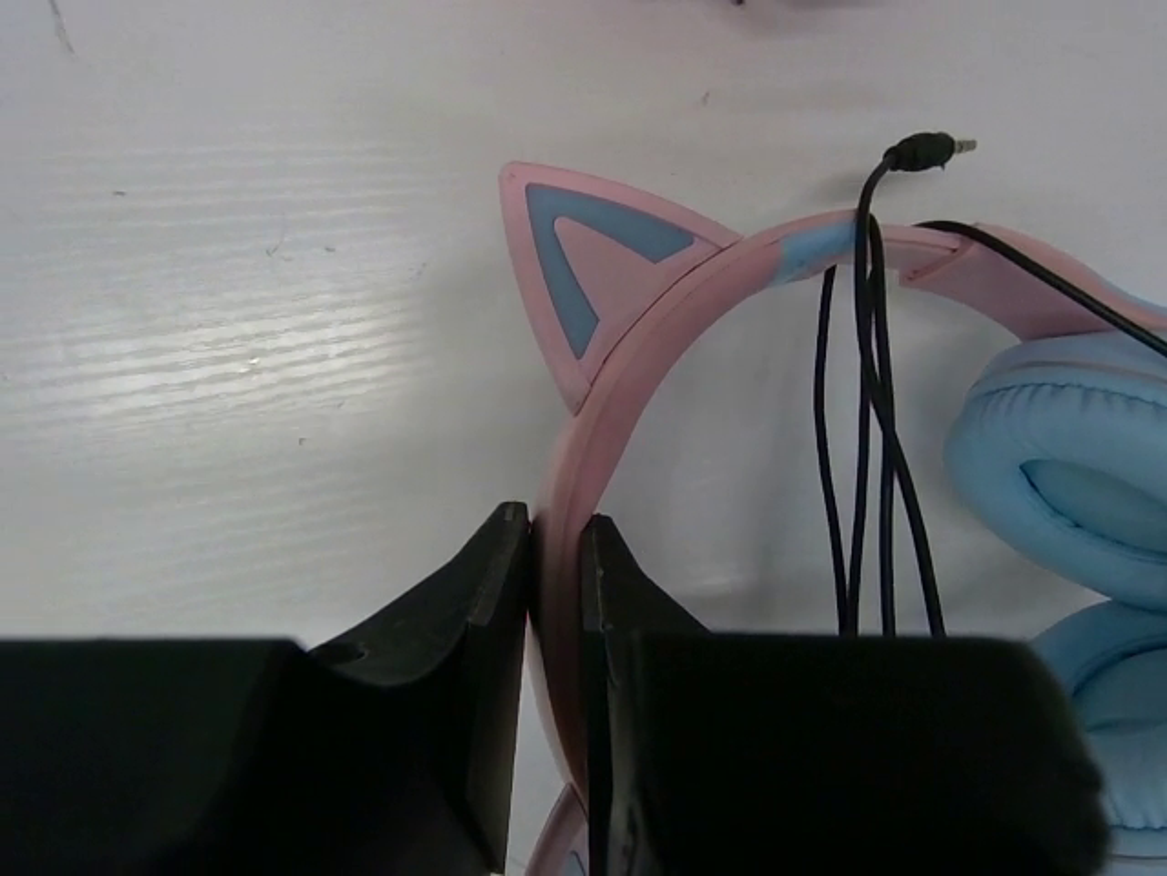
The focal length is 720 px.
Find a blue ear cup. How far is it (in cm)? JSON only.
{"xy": [1054, 455], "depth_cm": 17.2}
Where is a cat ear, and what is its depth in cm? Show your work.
Pixel: (602, 247)
Endpoints: (502, 176), (643, 311)
Apparent size = √((643 - 502)² + (311 - 176)²) = 195 px
Physical size ≈ 4.0 cm
Depth = focal length × physical size / apparent size = 720 × 4.0 / 195 = 14.8 cm
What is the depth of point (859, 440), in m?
0.232
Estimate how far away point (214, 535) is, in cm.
20.7
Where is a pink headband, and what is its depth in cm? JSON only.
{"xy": [626, 274], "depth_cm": 14.7}
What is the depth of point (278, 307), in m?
0.201
